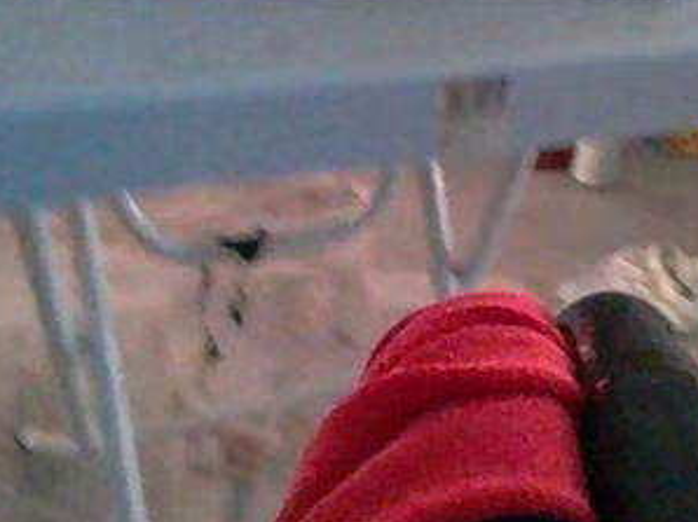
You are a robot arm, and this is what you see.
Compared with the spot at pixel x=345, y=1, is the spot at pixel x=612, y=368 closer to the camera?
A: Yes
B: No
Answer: A: Yes
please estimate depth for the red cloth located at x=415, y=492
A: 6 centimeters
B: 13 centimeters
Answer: A: 6 centimeters
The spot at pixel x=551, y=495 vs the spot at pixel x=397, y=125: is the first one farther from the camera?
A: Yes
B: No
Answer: B: No
